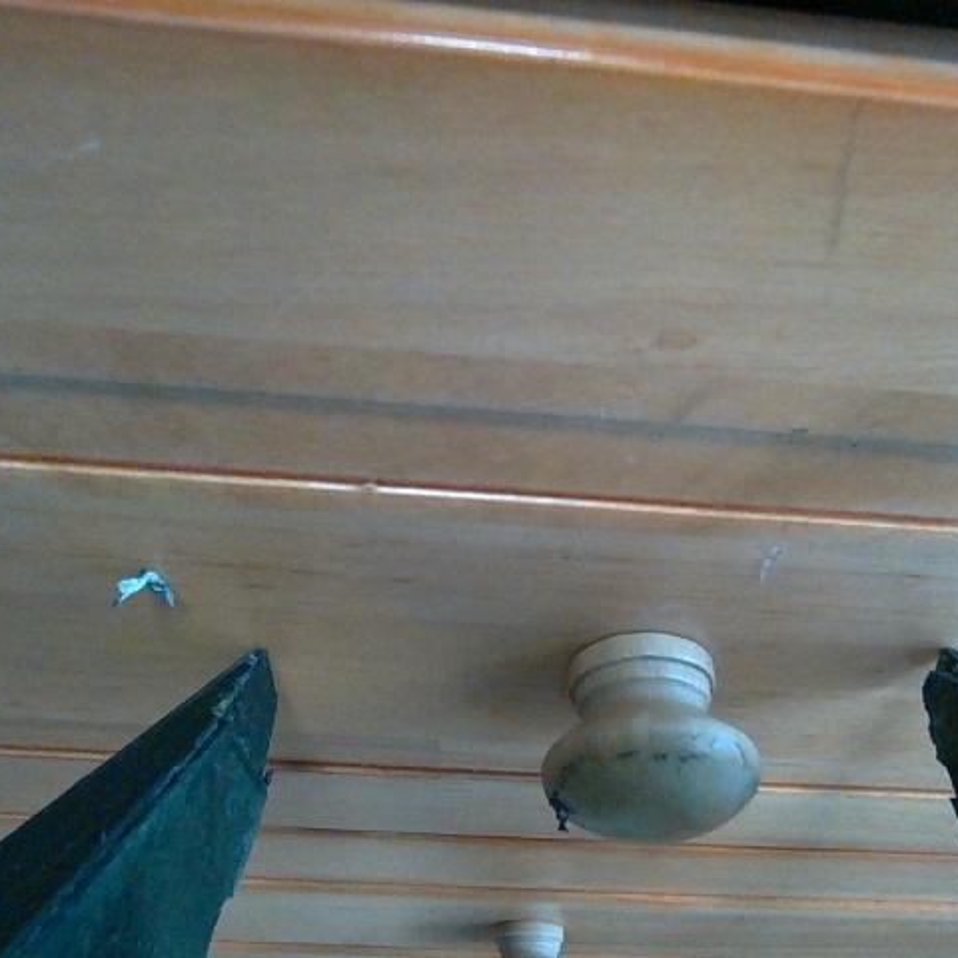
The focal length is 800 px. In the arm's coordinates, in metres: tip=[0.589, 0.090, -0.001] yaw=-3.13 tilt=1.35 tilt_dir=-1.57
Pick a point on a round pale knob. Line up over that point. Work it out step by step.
Round pale knob: at (651, 745)
Going straight down, the gripper lands at: (585, 666)
Error right in the picture ≈ 0.006 m
Error up in the picture ≈ -0.015 m
Picture right, in the arm's axes = (cos(yaw), sin(yaw)) = (cos(-3.13), sin(-3.13)) = (-1.000, -0.012)
Picture up, in the arm's axes = (-sin(yaw), cos(yaw)) = (0.012, -1.000)
Move = error right × picture right + error up × picture up = 0.006 × (-1.000, -0.012) + (-0.015) × (0.012, -1.000) = (-0.006, 0.015) m
Target = tip + move = (0.589, 0.090) + (-0.006, 0.015) = (0.583, 0.105) m
Distance to move = √((-0.006)² + 0.015²) = 0.016 m
Lined up to begin with (within 0.02 m)? 0.016 < 0.02, so yes
